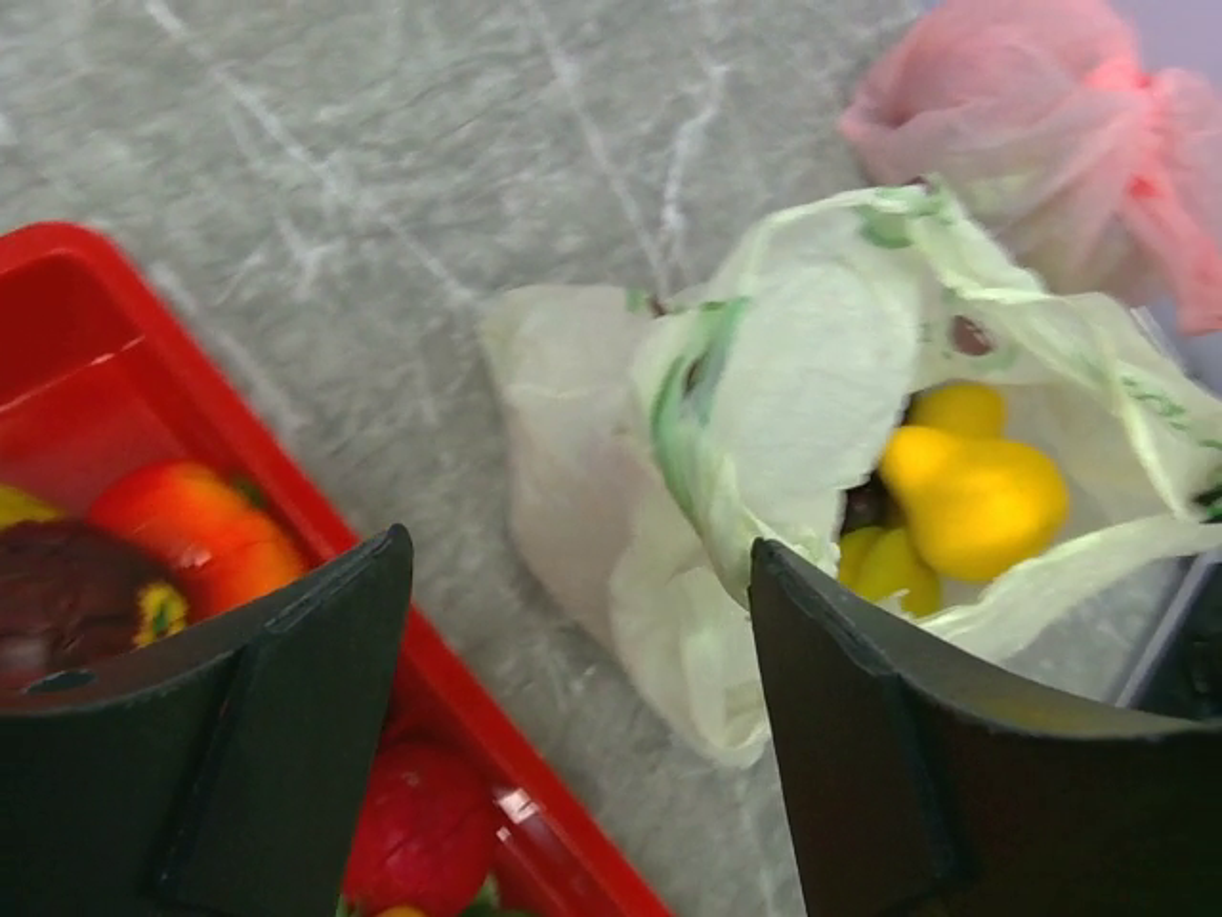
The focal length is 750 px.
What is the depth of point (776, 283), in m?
0.208
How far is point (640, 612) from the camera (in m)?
0.258
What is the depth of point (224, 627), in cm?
9.5
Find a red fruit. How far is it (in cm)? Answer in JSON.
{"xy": [430, 820], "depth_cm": 26.3}
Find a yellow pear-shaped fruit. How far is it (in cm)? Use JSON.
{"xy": [888, 572], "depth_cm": 37.6}
